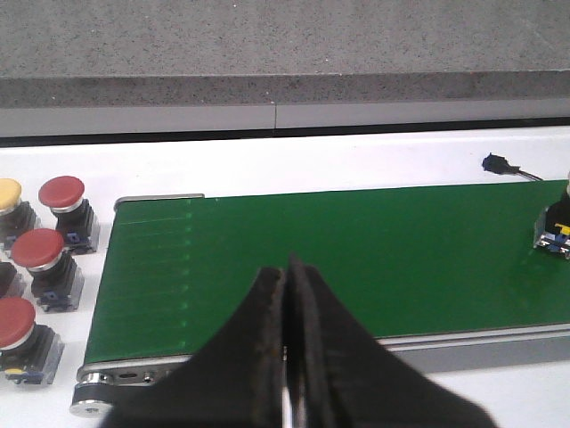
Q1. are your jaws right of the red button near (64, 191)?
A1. yes

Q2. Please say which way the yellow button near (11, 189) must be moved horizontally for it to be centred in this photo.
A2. right

